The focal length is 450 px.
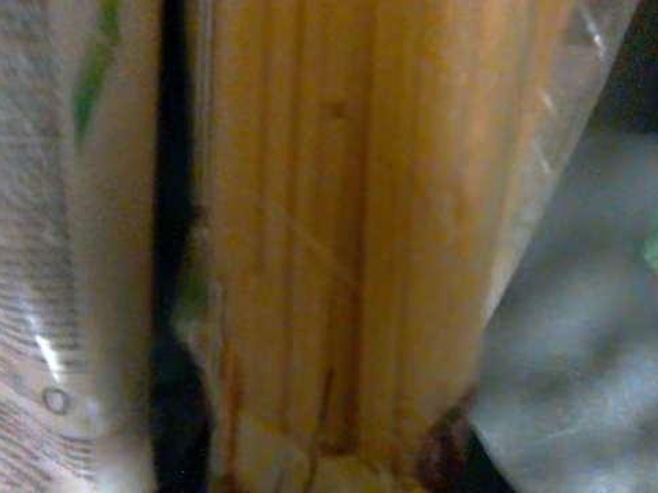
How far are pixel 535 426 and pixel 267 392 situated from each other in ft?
0.26

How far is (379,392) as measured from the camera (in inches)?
2.52

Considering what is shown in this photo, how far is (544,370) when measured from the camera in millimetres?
106

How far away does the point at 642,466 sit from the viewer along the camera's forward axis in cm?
11.0

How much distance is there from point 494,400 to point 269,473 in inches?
2.53

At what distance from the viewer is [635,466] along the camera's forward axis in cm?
11.0

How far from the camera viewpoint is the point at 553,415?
10.8cm

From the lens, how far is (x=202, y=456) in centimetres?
6.5

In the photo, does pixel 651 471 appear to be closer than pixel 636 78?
No

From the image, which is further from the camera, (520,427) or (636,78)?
(520,427)

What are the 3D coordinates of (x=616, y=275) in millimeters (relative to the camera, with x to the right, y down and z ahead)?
(66, 7, 100)

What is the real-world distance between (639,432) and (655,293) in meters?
0.04

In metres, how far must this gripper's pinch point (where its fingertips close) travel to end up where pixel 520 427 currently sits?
0.05

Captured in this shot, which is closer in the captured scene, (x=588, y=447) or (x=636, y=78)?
(x=636, y=78)

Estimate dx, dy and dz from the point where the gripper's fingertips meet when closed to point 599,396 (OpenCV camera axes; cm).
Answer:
(6.5, 0.3, 1.1)

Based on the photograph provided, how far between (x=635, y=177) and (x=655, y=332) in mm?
38

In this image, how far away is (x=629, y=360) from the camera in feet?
0.34

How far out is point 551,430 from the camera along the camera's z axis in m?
0.11

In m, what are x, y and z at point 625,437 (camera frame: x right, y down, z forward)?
(0.074, 0.048, 0.108)

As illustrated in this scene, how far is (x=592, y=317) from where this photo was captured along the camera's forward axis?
0.335 feet

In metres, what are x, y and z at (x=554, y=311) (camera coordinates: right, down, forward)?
(0.053, 0.015, 0.102)

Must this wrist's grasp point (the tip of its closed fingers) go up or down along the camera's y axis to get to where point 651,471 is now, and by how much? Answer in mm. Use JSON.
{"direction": "down", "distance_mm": 23}

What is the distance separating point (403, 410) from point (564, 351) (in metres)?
0.06
